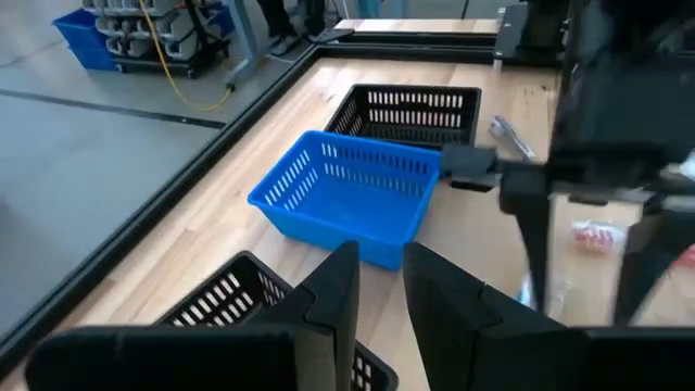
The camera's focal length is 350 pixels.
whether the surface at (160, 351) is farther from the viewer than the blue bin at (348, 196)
no
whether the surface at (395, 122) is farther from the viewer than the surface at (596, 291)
yes
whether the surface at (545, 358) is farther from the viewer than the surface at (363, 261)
no
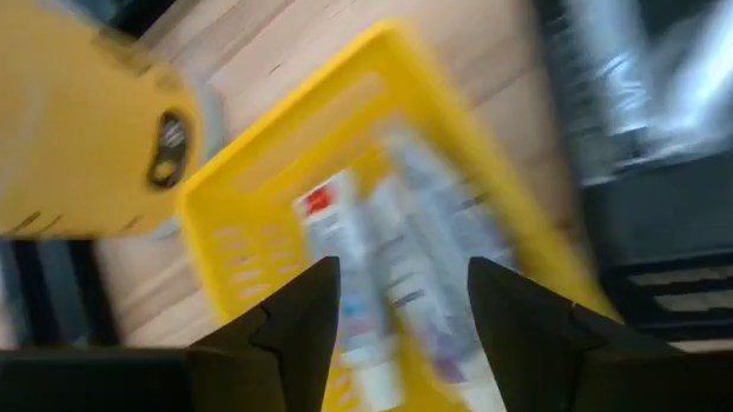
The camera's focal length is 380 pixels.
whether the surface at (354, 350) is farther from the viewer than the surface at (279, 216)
no
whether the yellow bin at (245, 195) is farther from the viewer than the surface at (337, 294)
yes
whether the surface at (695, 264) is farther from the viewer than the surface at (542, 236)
yes
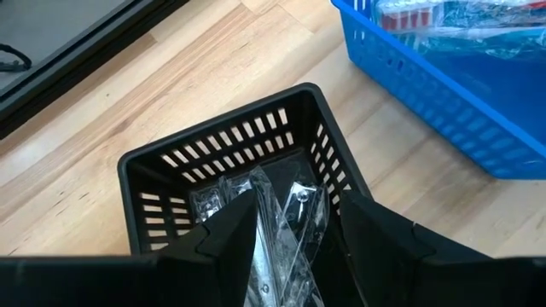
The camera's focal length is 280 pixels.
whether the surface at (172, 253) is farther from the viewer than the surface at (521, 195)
no
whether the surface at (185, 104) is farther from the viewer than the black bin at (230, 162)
yes
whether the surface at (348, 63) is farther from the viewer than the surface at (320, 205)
yes
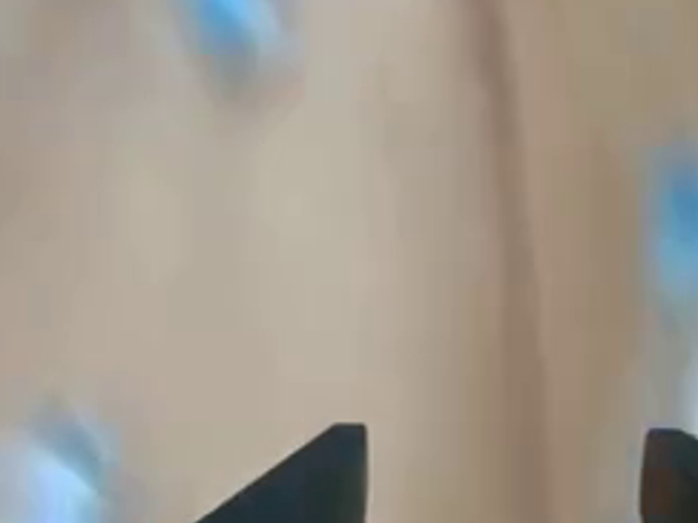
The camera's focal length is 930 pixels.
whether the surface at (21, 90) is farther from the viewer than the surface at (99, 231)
yes
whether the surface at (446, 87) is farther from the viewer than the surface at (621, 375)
yes
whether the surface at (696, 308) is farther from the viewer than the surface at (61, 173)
no
